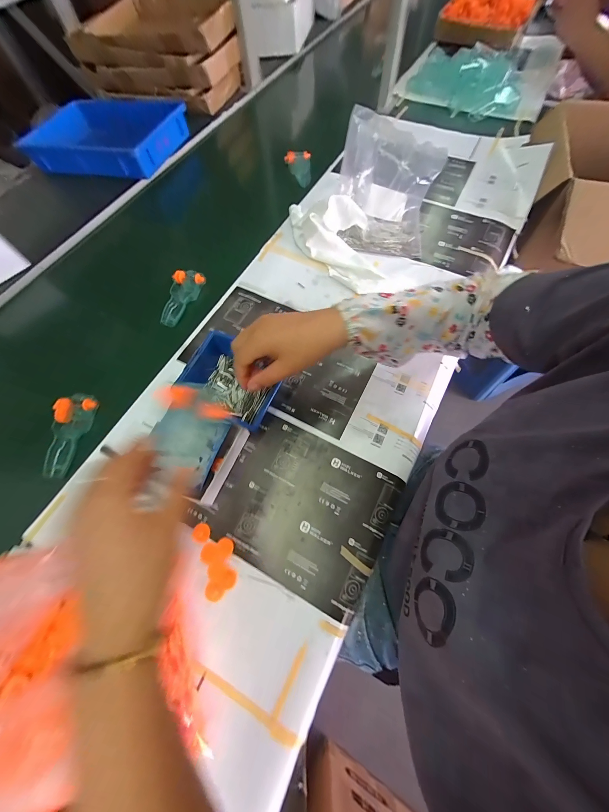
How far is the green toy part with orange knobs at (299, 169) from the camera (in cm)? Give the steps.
Opposite edges: (304, 150), (304, 188)
Physical span ≈ 9.1 cm
Span in the image = 188 - 150 = 38 px
Focal length ≈ 270 px
Distance from the camera = focal length × physical span / span in the image = 270 × 9.1 / 38 = 64.7 cm
